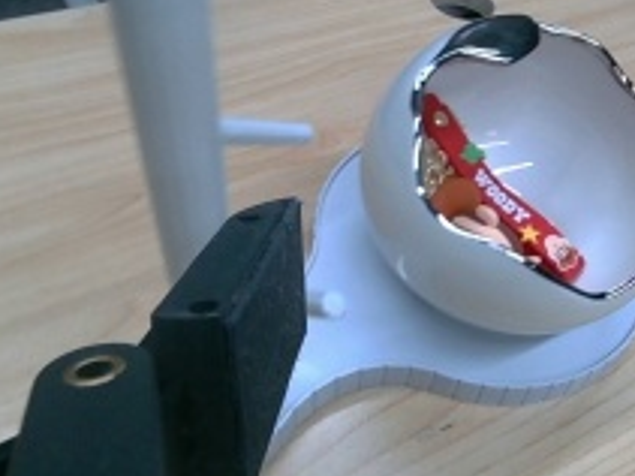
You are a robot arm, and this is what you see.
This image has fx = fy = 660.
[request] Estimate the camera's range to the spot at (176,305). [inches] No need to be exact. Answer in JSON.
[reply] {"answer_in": 3}
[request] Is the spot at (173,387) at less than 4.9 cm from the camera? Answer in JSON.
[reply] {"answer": false}
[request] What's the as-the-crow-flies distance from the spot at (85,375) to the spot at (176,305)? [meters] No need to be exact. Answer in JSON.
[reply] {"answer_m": 0.01}
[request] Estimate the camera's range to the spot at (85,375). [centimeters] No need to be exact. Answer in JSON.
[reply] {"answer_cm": 7}
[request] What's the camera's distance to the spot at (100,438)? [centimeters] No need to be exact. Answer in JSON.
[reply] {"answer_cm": 6}
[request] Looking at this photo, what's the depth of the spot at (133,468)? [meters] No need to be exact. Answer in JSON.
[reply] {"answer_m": 0.06}
